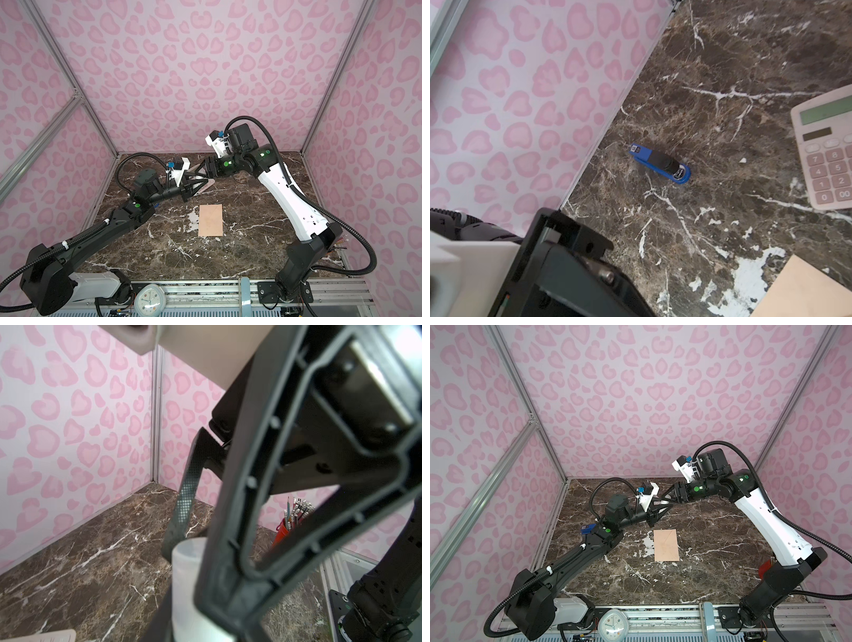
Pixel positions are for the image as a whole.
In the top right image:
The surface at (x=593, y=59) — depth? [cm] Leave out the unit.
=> 71.1
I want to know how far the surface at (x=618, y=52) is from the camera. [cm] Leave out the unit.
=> 75.2
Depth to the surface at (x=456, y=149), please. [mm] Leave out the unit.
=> 582
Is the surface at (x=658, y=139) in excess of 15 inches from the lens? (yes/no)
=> Yes
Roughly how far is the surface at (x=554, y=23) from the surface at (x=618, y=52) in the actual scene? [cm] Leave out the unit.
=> 19.0
